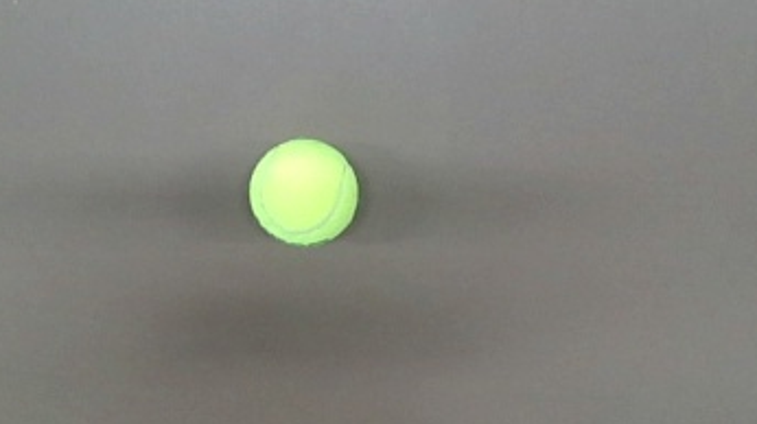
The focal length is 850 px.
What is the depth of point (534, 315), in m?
0.53
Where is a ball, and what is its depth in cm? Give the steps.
Location: (303, 191)
Edge pixels: (250, 192), (357, 192)
Size in the image = 357 - 250 = 107 px
Real size: about 6.0 cm
Depth = focal length * real size / size in the image = 850 * 6.0 / 107 = 47.7 cm
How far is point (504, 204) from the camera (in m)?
0.51
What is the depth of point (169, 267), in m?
0.52
